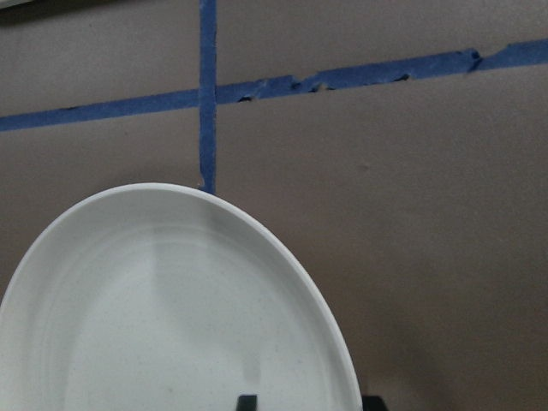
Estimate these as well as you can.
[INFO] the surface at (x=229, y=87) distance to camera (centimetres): 20
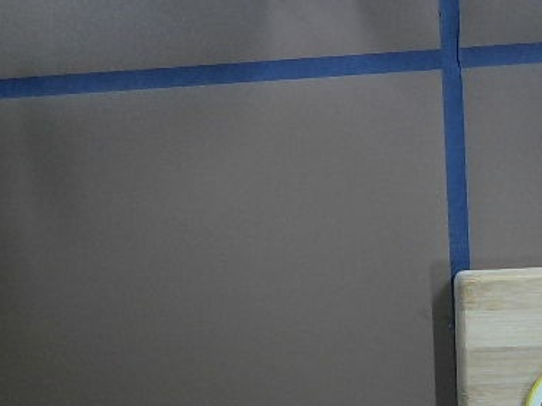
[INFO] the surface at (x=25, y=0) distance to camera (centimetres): 37
